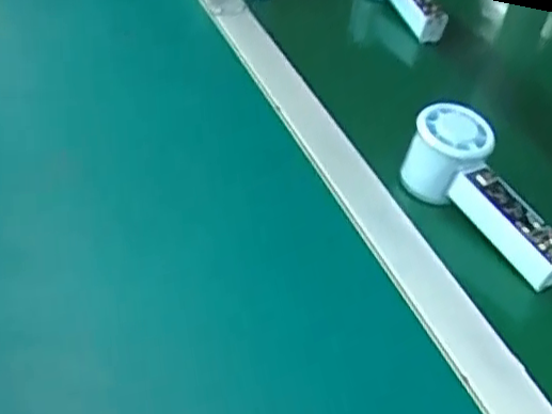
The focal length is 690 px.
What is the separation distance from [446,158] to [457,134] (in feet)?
0.060

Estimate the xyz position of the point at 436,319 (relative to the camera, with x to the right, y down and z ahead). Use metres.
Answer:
(0.103, 0.072, 0.445)

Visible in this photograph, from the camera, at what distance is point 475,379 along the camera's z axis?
1.377ft

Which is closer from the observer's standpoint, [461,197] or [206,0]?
[461,197]

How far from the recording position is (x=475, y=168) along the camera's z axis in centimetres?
49.8

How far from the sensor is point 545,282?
473mm

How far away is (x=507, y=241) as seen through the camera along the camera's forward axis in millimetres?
486

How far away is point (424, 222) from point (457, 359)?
135 millimetres

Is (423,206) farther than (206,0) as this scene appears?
No

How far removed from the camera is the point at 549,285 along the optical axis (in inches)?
18.86

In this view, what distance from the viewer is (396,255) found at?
1.558 ft

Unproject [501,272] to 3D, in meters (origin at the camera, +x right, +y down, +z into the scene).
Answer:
(0.161, 0.047, 0.496)

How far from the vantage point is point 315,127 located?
22.92 inches

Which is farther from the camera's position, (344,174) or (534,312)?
(344,174)

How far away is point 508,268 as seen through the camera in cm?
49.2

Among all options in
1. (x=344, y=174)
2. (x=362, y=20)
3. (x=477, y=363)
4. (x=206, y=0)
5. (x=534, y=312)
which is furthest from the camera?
(x=362, y=20)

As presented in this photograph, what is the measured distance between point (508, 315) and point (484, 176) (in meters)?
0.100

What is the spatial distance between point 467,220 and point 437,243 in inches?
1.20

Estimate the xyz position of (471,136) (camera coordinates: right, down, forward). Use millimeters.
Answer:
(140, -51, 497)

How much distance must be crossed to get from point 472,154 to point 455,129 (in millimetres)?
21

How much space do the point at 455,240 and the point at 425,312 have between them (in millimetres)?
90

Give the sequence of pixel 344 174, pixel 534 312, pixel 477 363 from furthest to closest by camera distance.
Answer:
pixel 344 174 > pixel 534 312 > pixel 477 363

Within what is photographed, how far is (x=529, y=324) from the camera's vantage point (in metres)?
0.488
